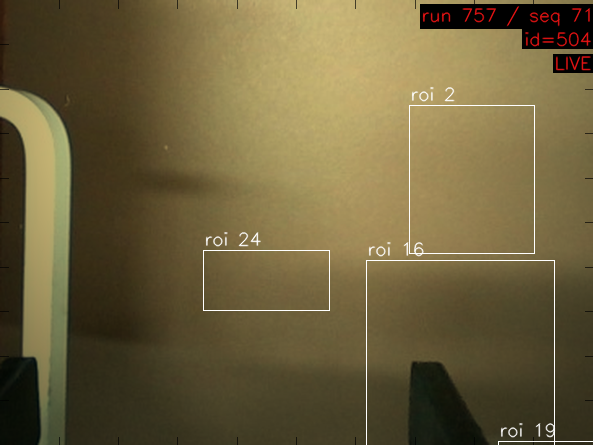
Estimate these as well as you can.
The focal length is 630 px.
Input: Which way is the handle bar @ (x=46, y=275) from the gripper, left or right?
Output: left
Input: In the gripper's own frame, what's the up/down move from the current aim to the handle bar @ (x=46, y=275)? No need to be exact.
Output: up: 3 centimeters
